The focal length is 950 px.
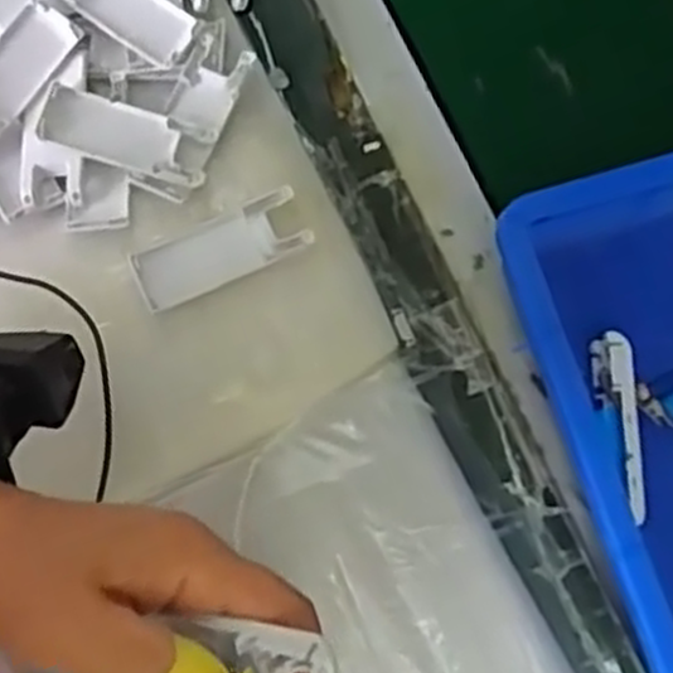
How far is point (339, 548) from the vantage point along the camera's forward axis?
21.54 inches

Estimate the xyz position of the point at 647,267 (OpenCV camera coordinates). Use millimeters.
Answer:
(182, -43, 589)

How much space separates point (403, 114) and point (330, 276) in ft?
0.390

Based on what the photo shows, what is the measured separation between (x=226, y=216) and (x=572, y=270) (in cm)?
20.5

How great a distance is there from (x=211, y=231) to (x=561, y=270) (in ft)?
0.672

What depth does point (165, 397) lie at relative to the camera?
1.771 ft

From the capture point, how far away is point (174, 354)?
1.783 ft

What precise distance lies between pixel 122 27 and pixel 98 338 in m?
0.193

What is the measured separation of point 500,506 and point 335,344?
128mm

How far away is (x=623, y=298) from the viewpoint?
22.95 inches

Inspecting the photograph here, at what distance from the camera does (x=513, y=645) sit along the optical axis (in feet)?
1.775

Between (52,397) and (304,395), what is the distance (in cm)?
22.6

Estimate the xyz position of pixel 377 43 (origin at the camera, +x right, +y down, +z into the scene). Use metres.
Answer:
(0.025, -0.186, 0.595)

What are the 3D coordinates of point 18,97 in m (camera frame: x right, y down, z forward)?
(-0.192, -0.144, 0.546)

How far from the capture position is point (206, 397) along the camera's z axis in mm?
544

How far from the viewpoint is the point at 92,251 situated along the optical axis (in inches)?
21.46

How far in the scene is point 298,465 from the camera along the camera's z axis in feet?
1.799

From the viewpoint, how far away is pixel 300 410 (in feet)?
1.805
